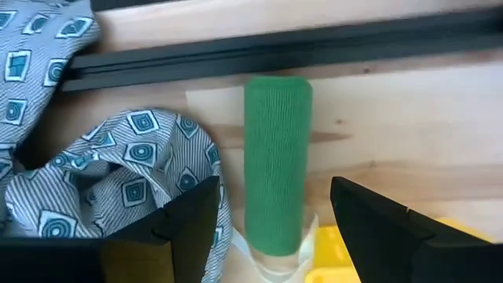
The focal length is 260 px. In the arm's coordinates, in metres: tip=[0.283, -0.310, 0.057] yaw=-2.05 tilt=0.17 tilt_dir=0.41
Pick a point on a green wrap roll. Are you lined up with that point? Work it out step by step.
Green wrap roll: pixel (276, 161)
Going straight down, the gripper lands at: (279, 162)
Offset right in the image ≈ -0.001 m
Offset up in the image ≈ 0.000 m
Image right, in the arm's axes = (cos(yaw), sin(yaw)) = (cos(-2.05), sin(-2.05)) = (-0.461, -0.887)
Image up, in the arm's axes = (-sin(yaw), cos(yaw)) = (0.887, -0.461)
Move = offset right × image right + offset up × image up = -0.001 × (-0.461, -0.887) + 0.000 × (0.887, -0.461) = (0.000, 0.001) m
Goal = tip + move = (0.283, -0.310) + (0.000, 0.001) = (0.283, -0.309) m
Distance to move = √(0.000² + 0.001²) = 0.001 m
Lined up (within 0.02 m)? 0.001 < 0.02, so yes
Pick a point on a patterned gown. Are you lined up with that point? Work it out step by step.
Patterned gown: pixel (117, 174)
Going straight down, the gripper lands at: (279, 162)
Offset right in the image ≈ -0.097 m
Offset up in the image ≈ -0.011 m
Image right, in the arm's axes = (cos(yaw), sin(yaw)) = (cos(-2.05), sin(-2.05)) = (-0.461, -0.887)
Image up, in the arm's axes = (-sin(yaw), cos(yaw)) = (0.887, -0.461)
Move = offset right × image right + offset up × image up = -0.097 × (-0.461, -0.887) + (-0.011) × (0.887, -0.461) = (0.035, 0.091) m
Goal = tip + move = (0.283, -0.310) + (0.035, 0.091) = (0.318, -0.219) m
Distance to move = √(0.035² + 0.091²) = 0.097 m
Lined up (within 0.02 m)? 0.097 ≥ 0.02, so no
